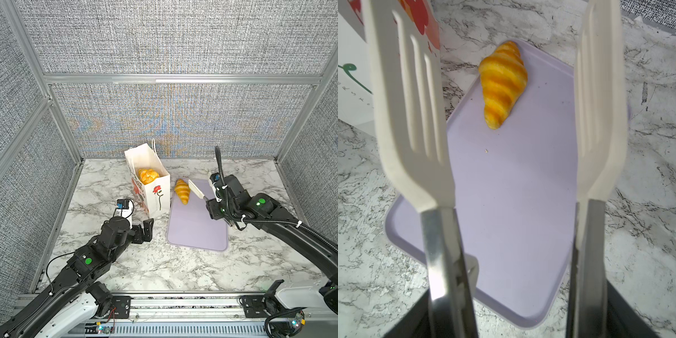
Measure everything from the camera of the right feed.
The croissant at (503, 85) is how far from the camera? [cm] 29.6 centimeters
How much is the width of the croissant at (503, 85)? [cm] 7.4 centimeters
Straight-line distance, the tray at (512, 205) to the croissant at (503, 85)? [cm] 17.7 centimeters
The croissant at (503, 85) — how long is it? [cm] 11.4 centimeters
